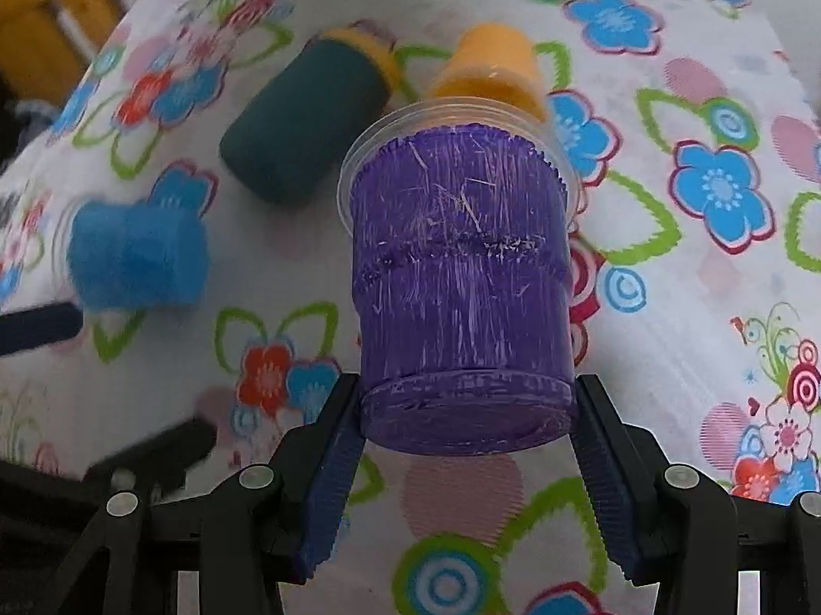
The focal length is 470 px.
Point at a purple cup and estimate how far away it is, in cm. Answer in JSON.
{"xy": [457, 210], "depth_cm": 10.7}
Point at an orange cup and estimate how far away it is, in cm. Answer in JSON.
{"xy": [491, 62], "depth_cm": 22.7}
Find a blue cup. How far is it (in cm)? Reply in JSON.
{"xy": [142, 255], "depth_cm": 20.7}
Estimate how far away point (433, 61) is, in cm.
32.1
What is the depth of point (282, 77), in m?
0.253
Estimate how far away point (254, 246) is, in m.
0.263
